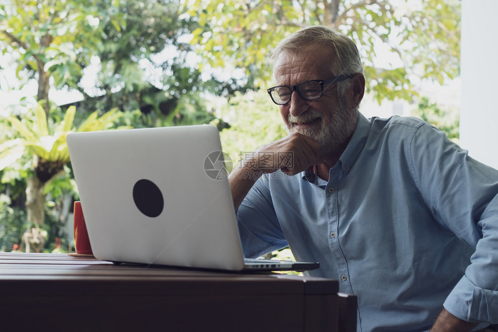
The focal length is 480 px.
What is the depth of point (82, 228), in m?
1.15
